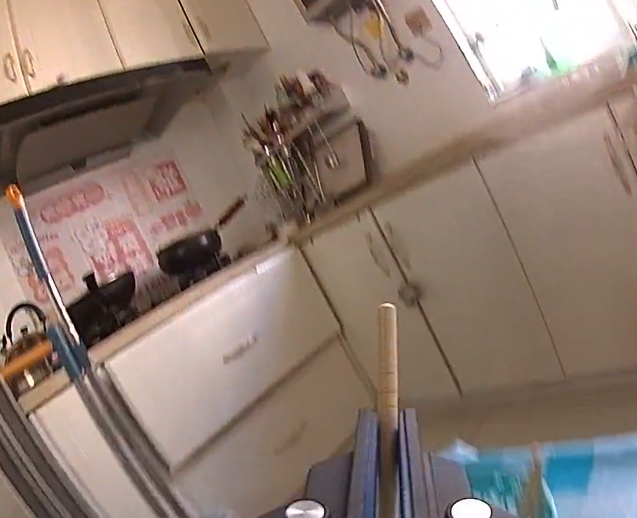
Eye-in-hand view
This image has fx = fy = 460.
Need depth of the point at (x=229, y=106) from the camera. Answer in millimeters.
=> 2145 mm
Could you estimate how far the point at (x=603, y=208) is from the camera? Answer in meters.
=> 0.876 m
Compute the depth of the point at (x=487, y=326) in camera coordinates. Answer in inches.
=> 47.6 in
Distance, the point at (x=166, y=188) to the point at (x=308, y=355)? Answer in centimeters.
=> 102.3 cm
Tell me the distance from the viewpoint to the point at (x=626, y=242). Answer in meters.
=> 0.864 m
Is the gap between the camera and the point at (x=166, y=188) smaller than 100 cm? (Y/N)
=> N
